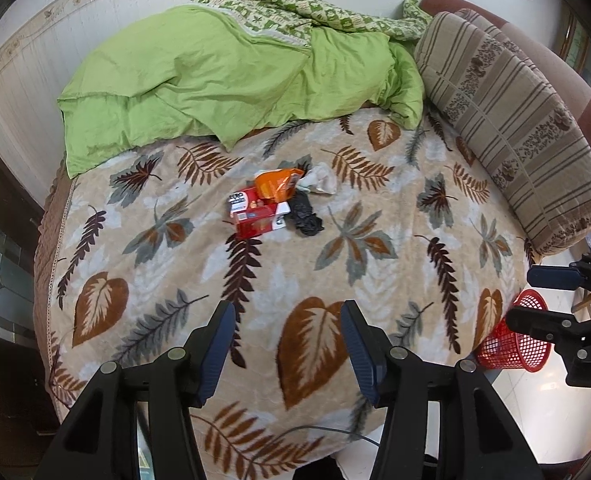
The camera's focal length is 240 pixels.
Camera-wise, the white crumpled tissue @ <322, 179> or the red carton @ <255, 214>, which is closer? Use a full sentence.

Out of the white crumpled tissue @ <322, 179> and the red carton @ <255, 214>, closest to the camera is the red carton.

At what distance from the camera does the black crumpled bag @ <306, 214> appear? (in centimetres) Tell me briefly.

The depth of the black crumpled bag @ <306, 214> is 41.2 centimetres.

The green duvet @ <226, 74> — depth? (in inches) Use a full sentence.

The estimated depth of the green duvet @ <226, 74> from the camera is 16.6 inches.

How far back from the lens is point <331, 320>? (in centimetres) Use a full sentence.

From the viewpoint of this photo, point <331, 320> is 34.9 centimetres away.

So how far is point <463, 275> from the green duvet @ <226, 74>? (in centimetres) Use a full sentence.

The straight-line distance between point <463, 275> and the green duvet @ <226, 74> is 64.3 centimetres.

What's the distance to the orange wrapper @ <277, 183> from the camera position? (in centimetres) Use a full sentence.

The camera is separated from the orange wrapper @ <277, 183> by 38.6 centimetres.

